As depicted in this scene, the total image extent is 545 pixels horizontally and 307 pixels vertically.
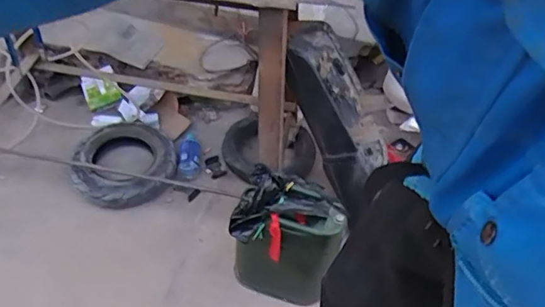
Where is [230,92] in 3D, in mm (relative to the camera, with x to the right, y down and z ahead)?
(-180, -260, 2140)

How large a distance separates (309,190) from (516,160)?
3.477ft

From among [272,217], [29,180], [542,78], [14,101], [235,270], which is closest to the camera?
[542,78]

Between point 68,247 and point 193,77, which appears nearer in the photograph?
point 68,247

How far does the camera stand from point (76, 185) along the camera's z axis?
1775mm

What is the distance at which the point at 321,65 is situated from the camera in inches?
58.08

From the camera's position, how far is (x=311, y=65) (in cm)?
142.0

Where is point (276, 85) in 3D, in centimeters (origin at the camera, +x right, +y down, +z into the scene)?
(1.1, -18.1, 135.2)

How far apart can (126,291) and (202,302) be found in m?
0.23

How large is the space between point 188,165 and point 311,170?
45.7 centimetres

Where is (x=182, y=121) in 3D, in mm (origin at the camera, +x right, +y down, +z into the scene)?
(-371, -132, 2087)

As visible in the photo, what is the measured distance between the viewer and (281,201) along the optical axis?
4.180 ft

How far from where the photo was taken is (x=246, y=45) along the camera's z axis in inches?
87.58

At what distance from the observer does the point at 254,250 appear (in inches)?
57.32

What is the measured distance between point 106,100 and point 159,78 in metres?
0.25

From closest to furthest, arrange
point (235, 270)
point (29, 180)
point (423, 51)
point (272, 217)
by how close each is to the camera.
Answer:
point (423, 51) → point (272, 217) → point (235, 270) → point (29, 180)

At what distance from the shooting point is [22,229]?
1.67m

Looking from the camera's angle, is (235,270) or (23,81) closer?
(235,270)

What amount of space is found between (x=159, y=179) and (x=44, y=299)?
51.7cm

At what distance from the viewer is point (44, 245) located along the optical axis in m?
1.61

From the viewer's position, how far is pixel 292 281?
4.824ft

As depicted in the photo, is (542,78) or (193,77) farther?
(193,77)

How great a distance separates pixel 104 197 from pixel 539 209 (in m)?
1.61
